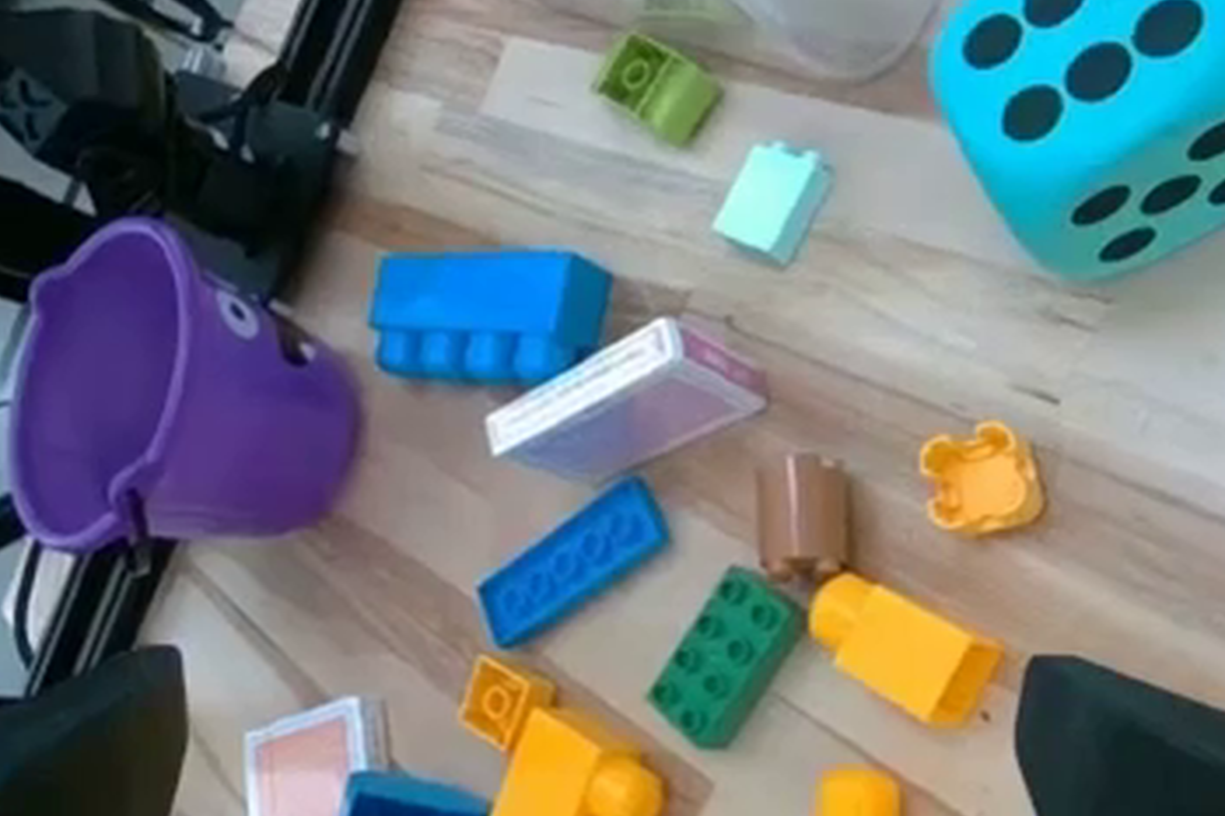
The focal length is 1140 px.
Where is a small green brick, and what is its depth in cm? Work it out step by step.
Position in the image: (736, 642)
Edge pixels: (681, 729), (774, 589)
Size in pixels = √((774 − 681)² + (729 − 589)²) = 168 px
Physical size ≈ 6.4 cm
Distance from the camera = focal length × physical size / size in pixels = 1140 × 6.4 / 168 = 43.4 cm
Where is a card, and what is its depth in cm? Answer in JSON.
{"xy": [316, 744], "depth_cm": 57.7}
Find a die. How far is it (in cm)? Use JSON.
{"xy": [1118, 82], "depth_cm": 31.2}
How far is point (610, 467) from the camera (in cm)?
49.1
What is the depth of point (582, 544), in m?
0.492
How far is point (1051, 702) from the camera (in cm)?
10.2
